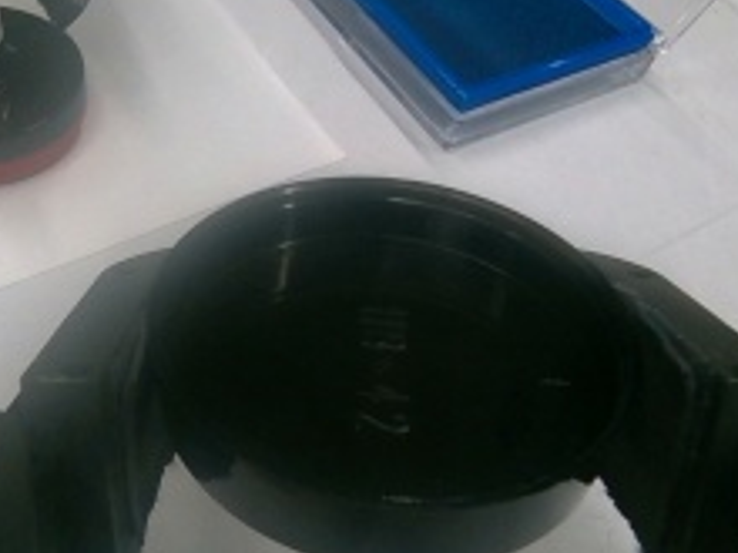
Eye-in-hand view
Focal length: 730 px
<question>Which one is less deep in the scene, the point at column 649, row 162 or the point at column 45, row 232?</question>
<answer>the point at column 45, row 232</answer>
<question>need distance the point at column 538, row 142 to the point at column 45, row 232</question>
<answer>approximately 143 millimetres</answer>
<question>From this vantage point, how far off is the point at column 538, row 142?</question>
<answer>approximately 224 millimetres</answer>
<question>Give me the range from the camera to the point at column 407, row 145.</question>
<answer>approximately 212 millimetres</answer>
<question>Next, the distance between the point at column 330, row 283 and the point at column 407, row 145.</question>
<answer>approximately 129 millimetres</answer>
